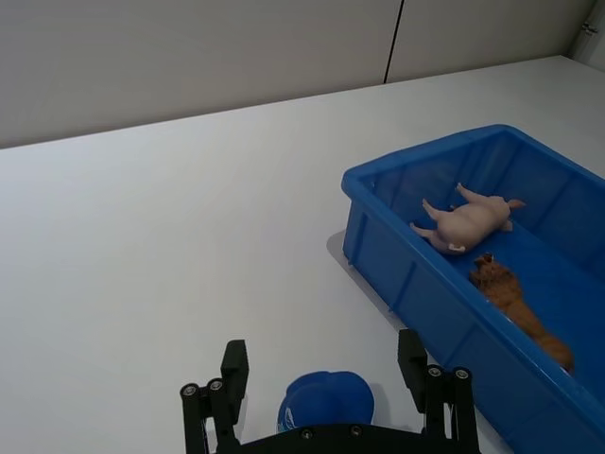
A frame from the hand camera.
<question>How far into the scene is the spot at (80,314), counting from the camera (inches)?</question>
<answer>9.1 in from the camera.</answer>
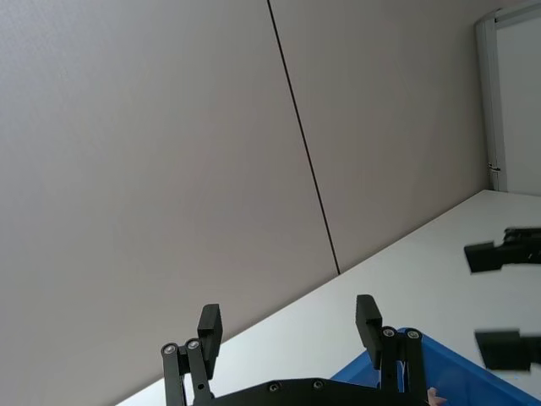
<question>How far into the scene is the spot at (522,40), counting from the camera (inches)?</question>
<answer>23.2 in from the camera.</answer>
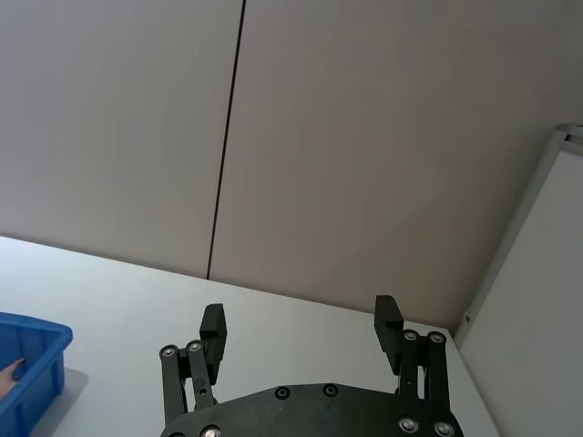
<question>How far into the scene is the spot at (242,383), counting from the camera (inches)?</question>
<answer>17.0 in from the camera.</answer>
